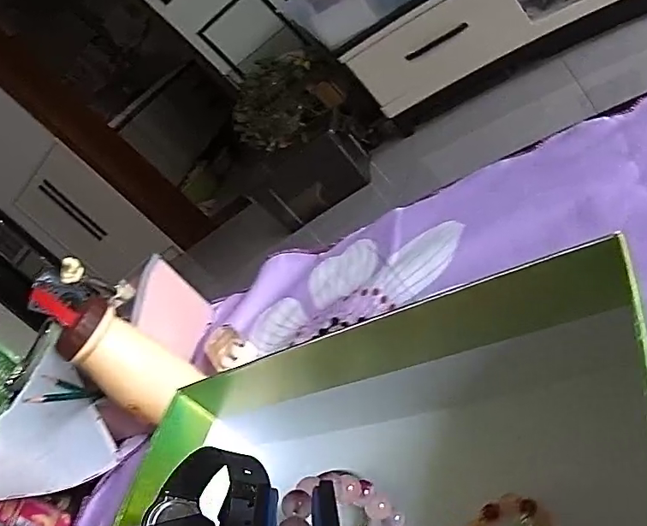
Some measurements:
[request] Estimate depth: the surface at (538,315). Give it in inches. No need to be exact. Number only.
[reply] 8
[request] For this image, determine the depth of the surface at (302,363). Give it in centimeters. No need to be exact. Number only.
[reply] 27
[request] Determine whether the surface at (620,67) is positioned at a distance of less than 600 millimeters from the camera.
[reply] no
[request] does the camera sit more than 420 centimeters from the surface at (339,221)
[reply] no
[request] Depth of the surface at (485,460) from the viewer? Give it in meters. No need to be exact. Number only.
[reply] 0.22
